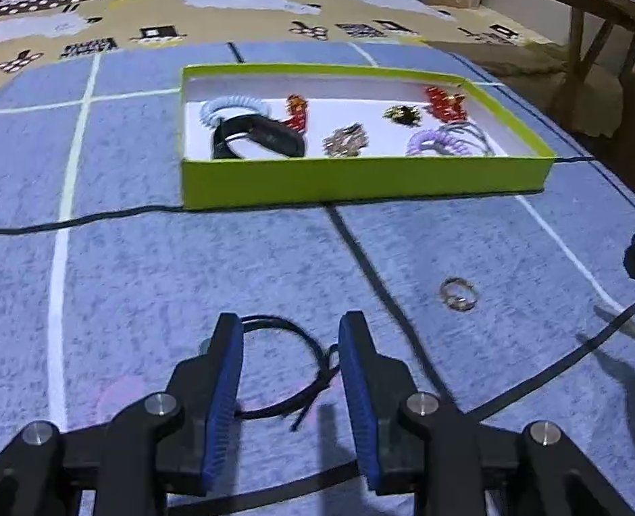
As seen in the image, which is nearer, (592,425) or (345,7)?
(592,425)

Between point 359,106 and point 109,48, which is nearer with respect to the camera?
point 359,106

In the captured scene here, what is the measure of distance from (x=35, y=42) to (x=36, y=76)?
40.8cm

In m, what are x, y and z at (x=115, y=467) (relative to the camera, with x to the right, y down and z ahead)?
(-0.034, 0.037, 0.059)

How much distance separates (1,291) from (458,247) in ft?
0.84

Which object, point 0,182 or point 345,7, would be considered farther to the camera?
point 345,7

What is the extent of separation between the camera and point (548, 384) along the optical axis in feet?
0.59

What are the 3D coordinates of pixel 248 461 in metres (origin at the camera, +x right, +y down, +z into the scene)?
(-0.024, 0.076, 0.139)

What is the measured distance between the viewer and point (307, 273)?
210 mm

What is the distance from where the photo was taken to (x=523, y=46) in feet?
3.09

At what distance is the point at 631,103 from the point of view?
3.214 ft

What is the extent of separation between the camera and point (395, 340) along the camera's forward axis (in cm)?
18.8

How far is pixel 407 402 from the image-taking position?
82mm

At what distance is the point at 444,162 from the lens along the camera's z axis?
0.25m

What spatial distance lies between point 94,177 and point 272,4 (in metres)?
0.87

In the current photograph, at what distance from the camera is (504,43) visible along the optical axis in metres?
0.93

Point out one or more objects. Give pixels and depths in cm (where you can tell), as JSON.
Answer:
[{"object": "lime green box", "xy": [363, 179], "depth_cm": 24.4}, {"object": "small gold ring", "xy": [459, 294]}, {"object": "black hair tie", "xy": [288, 368]}]

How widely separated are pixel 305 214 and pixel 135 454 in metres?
0.19
